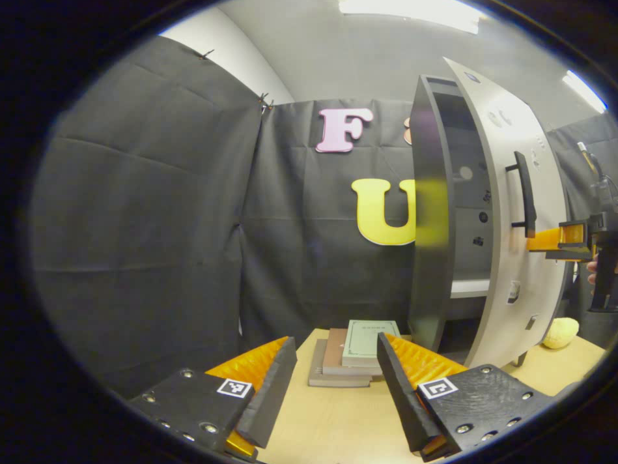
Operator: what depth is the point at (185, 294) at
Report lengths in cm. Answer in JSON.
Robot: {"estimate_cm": 65.2}
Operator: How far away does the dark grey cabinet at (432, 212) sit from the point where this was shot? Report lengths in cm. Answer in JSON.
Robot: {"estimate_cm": 45.5}
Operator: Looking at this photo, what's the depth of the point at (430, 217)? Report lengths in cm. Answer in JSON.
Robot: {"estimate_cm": 47.3}
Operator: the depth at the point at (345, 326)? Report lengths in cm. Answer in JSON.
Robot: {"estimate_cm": 85.6}
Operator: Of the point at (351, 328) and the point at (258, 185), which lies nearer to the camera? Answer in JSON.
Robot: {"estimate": "point at (351, 328)"}
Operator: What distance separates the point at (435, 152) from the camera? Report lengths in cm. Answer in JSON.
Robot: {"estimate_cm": 39.3}
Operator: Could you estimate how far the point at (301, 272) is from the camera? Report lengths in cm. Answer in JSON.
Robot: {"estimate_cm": 92.7}
